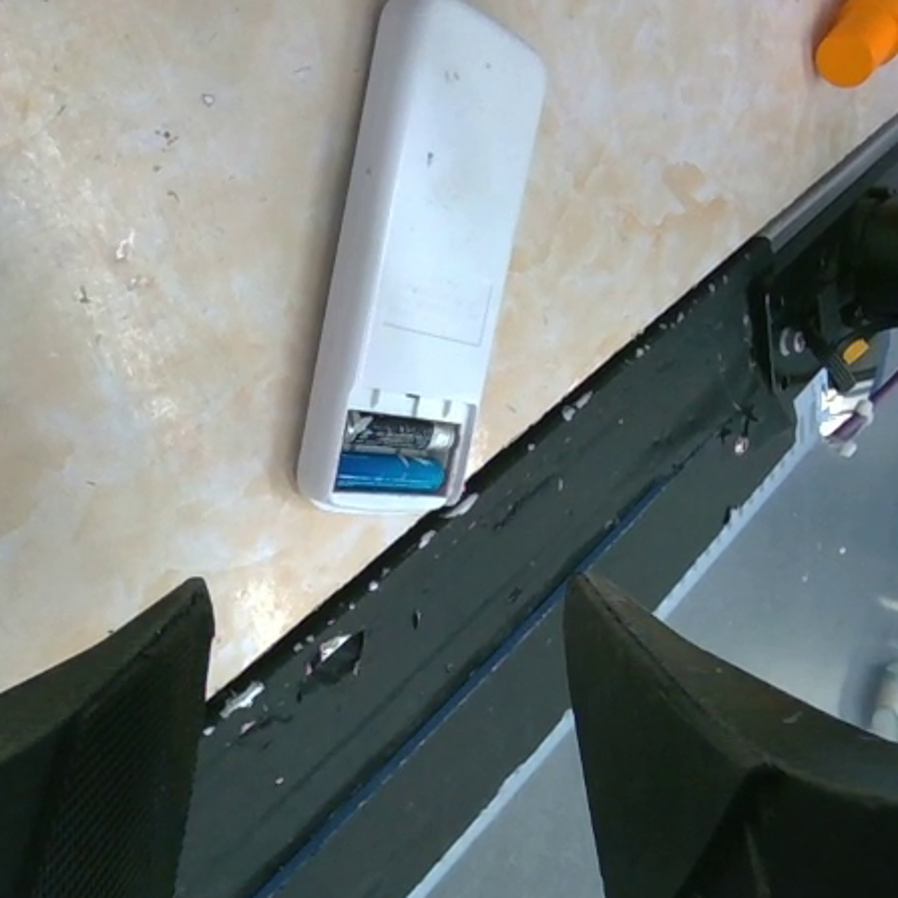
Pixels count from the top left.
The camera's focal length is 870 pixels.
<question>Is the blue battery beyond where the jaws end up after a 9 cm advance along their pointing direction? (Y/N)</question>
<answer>N.</answer>
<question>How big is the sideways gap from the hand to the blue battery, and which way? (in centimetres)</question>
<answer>Left by 0.6 cm.</answer>
